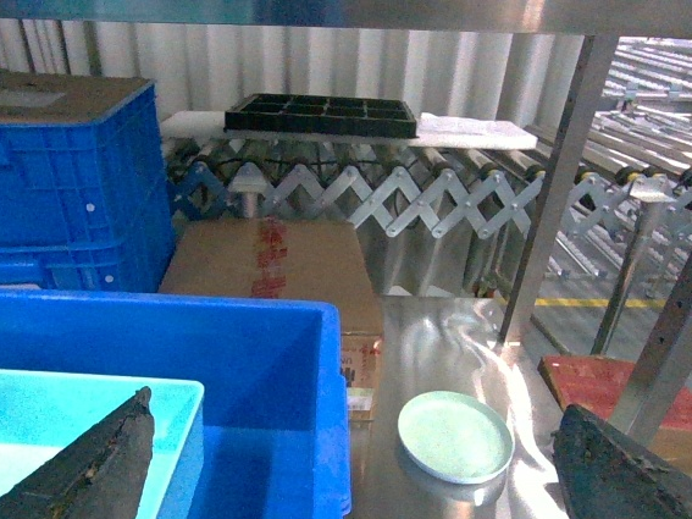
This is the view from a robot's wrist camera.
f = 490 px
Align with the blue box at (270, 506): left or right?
left
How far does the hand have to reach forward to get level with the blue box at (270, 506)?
approximately 9.8 inches
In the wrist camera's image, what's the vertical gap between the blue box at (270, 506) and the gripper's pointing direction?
14.1 inches down
